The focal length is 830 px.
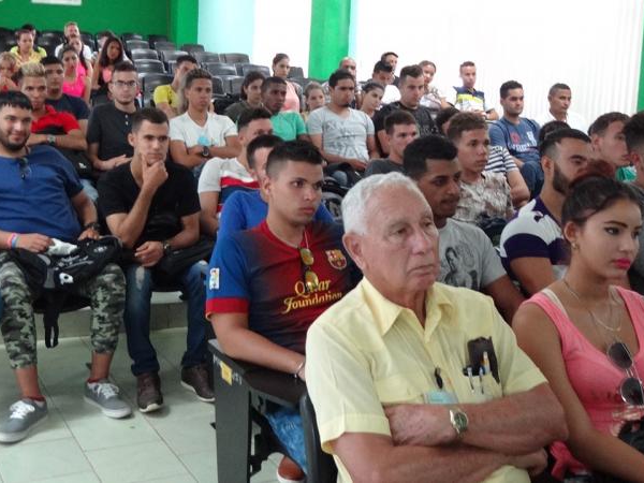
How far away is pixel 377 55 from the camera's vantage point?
36.8ft

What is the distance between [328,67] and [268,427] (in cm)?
965

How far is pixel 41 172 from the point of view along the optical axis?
11.3 ft

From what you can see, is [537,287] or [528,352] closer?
[528,352]

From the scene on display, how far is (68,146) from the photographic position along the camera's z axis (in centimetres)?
472

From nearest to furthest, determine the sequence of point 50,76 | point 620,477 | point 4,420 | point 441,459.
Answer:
point 441,459, point 620,477, point 4,420, point 50,76

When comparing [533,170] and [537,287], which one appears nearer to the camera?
[537,287]

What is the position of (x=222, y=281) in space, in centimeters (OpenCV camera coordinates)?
(-27, 11, 230)

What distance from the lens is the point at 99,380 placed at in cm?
329

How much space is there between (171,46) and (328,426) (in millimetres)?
11337

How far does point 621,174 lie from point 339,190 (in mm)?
1431

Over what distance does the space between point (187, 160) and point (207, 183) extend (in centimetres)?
93

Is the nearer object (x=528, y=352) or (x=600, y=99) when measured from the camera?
(x=528, y=352)

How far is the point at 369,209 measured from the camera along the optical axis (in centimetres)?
170

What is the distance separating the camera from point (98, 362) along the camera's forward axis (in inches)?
129

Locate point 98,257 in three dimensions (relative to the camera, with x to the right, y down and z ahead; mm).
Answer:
(-874, 61, 3222)

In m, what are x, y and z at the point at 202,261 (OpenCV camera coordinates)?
(-0.51, 0.09, 3.55)

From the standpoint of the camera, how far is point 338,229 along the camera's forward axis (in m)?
2.59

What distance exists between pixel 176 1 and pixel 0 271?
37.7ft

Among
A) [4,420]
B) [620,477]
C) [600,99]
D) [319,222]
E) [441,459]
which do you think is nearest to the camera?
[441,459]

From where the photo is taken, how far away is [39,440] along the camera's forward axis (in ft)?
9.63

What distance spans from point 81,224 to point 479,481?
2.54m

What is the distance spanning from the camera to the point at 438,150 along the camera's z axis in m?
2.71
